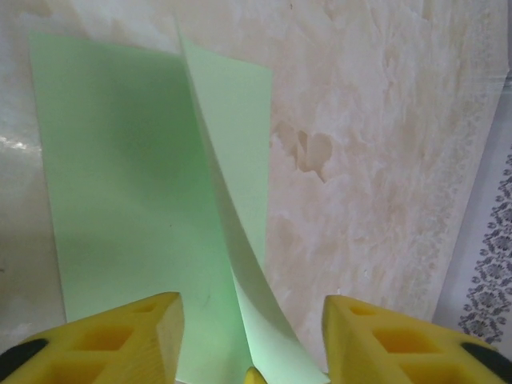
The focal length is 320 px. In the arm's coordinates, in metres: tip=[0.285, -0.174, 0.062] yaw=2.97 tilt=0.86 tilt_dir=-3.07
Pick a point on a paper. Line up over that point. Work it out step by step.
Paper: at (139, 232)
Going straight down, the gripper lands at: (160, 258)
Error right in the image ≈ -0.008 m
Error up in the image ≈ 0.013 m
Image right, in the arm's axes = (cos(yaw), sin(yaw)) = (cos(2.97), sin(2.97)) = (-0.985, 0.171)
Image up, in the arm's axes = (-sin(yaw), cos(yaw)) = (-0.171, -0.985)
Move = error right · image right + error up · image up = -0.008 · (-0.985, 0.171) + 0.013 · (-0.171, -0.985) = (0.006, -0.014) m
Goal = tip + move = (0.285, -0.174) + (0.006, -0.014) = (0.291, -0.188) m
Distance to move = √(0.006² + (-0.014)²) = 0.015 m
Already lined up (within 0.02 m)? 0.015 < 0.02, so yes
